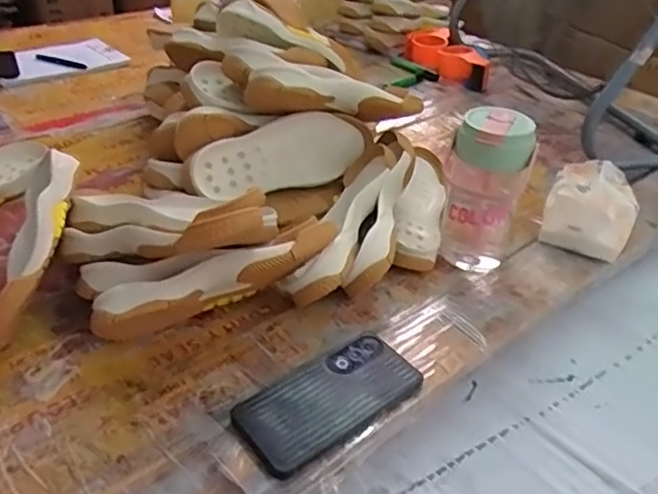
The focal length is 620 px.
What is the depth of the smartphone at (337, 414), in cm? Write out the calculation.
Edges: (252, 448), (399, 353)
Real size parallel to the image plane ≈ 15.7 cm
Size in the image = sqrt((399 - 252)^2 + (448 - 353)^2) = 175 px
Depth = focal length * real size / size in the image = 620 * 15.7 / 175 = 55.6 cm
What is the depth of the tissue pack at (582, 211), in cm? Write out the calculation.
Edges: (607, 160), (576, 253)
Real size parallel to the image plane ≈ 12.4 cm
Size in the image = sqrt((607 - 576)^2 + (253 - 160)^2) = 98 px
Depth = focal length * real size / size in the image = 620 * 12.4 / 98 = 78.4 cm
